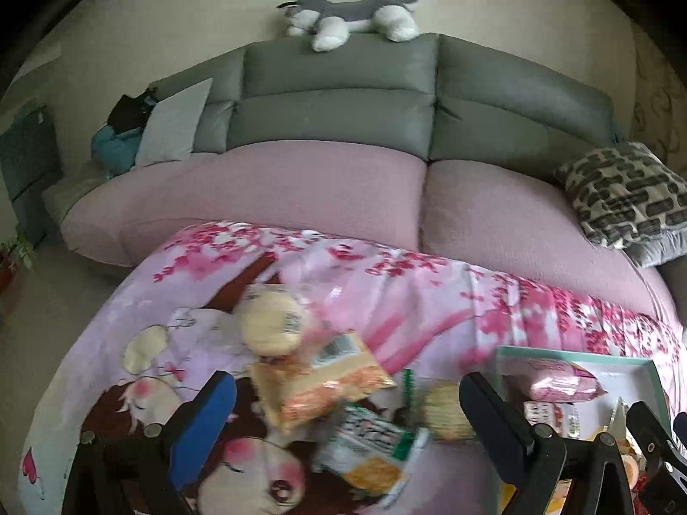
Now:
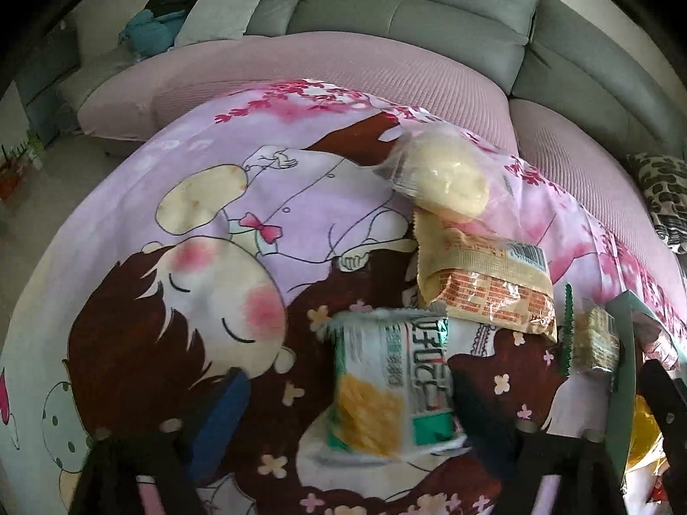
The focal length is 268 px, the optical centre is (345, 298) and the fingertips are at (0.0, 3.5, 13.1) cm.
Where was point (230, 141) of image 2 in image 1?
[160, 301]
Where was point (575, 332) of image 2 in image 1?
[416, 409]
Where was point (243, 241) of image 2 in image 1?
[167, 380]
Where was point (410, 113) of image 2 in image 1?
[290, 244]
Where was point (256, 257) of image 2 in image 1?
[174, 389]
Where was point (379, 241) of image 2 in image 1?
[240, 372]
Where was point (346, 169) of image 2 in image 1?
[224, 321]
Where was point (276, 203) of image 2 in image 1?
[182, 354]
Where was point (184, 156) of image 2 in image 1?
[135, 314]
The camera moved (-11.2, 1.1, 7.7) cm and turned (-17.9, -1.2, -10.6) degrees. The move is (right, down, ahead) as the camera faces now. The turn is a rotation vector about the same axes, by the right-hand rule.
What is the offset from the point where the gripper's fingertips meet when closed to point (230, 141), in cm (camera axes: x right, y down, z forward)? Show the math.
Match in image 1: (160, 301)
Lens distortion: too large to triangulate
Depth ≈ 17.7 cm
Right of the camera ≈ -9.4 cm
Down from the camera ≈ -12.8 cm
From the fingertips = (right, down, depth) - fingertips = (-9.4, -12.8, 17.7) - (0.0, 3.5, 13.1) = (-9.4, -16.3, 4.6) cm
Is that point where the fingertips would close? no
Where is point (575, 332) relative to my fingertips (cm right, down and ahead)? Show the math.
Match in image 1: (416, 409)
Lens distortion: too large to triangulate
Depth ≈ 13.6 cm
Right of the camera ≈ 16.2 cm
Down from the camera ≈ 2.4 cm
From the fingertips = (right, down, depth) - fingertips = (16.2, 2.4, 13.6) - (0.0, 3.5, 13.1) = (16.2, -1.1, 0.5) cm
Is that point where the fingertips would close? no
